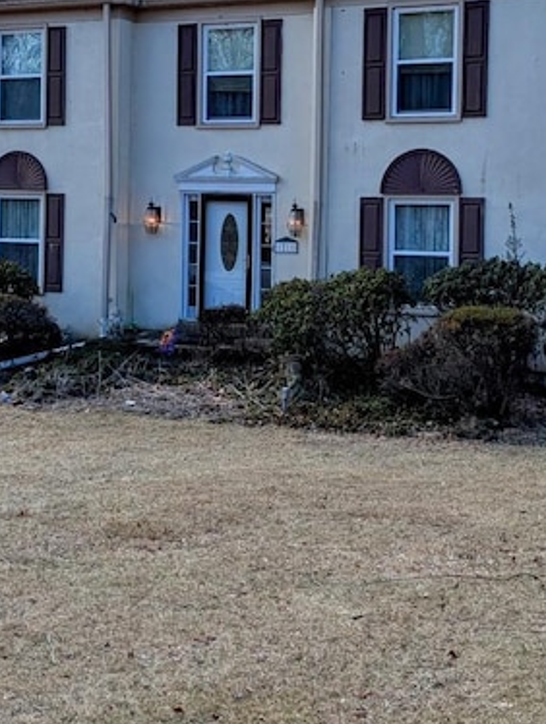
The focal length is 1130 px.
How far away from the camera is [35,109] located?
55.8 feet

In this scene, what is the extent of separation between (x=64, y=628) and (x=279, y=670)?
118 cm

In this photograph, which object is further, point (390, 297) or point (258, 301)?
point (258, 301)

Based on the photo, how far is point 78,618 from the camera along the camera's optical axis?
5.89m

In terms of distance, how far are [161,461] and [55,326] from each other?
6.05m

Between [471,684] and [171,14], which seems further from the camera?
[171,14]

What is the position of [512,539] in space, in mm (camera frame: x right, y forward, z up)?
(1543, 7442, -1126)

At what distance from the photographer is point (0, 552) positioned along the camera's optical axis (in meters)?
7.09

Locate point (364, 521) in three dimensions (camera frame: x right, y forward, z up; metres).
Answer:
(0.63, 7.88, -1.07)

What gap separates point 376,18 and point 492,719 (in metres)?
11.8

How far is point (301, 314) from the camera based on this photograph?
13.0 metres

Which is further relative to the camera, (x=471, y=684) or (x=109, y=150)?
(x=109, y=150)

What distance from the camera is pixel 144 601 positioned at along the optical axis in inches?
243

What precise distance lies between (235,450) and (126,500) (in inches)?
92.3

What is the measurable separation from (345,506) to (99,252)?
9298mm

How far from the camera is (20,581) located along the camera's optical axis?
6503mm

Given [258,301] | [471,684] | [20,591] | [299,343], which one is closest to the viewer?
[471,684]

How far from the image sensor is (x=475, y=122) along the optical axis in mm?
14414

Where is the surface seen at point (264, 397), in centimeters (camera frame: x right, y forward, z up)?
(-10, 1303, -39)

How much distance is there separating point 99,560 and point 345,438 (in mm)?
4862

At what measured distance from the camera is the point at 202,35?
53.3 ft

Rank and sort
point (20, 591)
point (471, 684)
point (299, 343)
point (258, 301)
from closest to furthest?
point (471, 684)
point (20, 591)
point (299, 343)
point (258, 301)

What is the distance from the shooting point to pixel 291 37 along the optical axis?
614 inches
